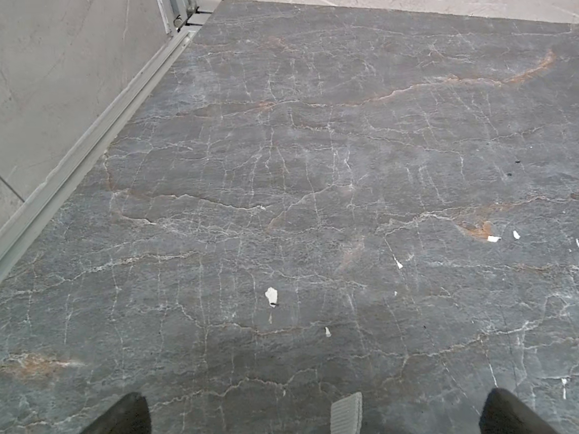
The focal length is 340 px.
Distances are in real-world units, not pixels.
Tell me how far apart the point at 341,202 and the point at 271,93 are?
124 mm

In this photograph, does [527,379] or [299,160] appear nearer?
[527,379]

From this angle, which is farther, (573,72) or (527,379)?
(573,72)

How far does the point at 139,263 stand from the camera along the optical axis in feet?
0.651

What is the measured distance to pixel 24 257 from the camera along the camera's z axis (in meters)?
0.209

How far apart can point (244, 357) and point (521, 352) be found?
13.0cm

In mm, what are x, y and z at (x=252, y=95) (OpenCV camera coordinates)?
(-29, -93, 286)

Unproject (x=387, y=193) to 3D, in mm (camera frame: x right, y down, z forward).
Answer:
(63, -14, 212)

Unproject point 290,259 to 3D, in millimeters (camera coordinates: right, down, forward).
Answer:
(2, 22, 191)

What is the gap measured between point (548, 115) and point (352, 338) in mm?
225

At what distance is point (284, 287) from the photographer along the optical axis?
0.594 feet

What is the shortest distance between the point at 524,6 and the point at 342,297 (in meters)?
0.372

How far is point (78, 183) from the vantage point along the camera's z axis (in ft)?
0.799

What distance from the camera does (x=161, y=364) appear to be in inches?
6.45

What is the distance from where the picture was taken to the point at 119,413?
8.4cm

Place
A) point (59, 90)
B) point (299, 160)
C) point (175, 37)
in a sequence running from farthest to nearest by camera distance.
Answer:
point (175, 37) → point (59, 90) → point (299, 160)

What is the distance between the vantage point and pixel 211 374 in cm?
15.9

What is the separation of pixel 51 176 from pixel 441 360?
0.345 metres

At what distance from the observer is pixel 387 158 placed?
0.231 m

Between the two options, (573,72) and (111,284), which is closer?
(111,284)

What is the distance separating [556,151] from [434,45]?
0.149m

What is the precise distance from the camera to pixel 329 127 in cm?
25.5

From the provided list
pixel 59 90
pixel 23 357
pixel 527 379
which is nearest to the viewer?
pixel 527 379
